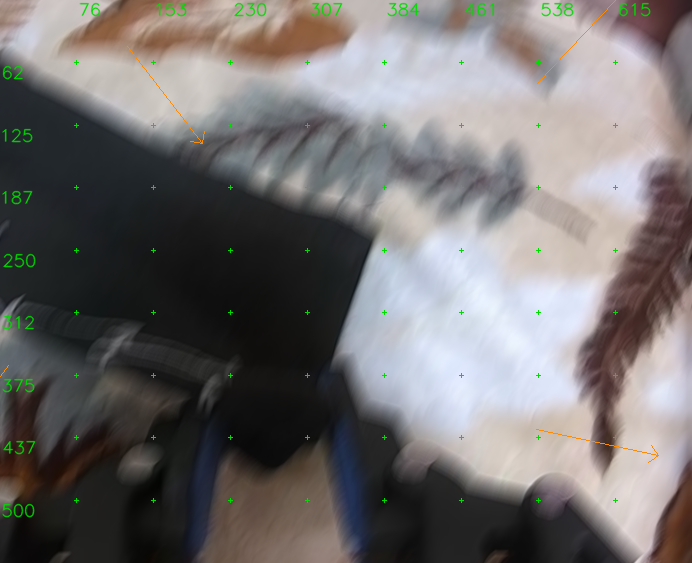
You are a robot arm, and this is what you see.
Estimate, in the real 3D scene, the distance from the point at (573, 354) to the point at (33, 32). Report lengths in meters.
about 0.343 m
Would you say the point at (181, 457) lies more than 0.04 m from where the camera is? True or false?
true
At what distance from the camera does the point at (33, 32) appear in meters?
about 0.207 m
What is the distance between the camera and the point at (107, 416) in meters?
about 0.135 m
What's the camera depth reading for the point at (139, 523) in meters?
about 0.064 m
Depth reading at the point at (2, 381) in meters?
about 0.130 m
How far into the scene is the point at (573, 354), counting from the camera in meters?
about 0.180 m
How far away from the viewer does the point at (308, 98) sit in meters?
about 0.199 m
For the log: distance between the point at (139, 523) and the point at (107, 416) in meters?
about 0.085 m
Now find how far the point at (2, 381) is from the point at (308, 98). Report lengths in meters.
about 0.175 m
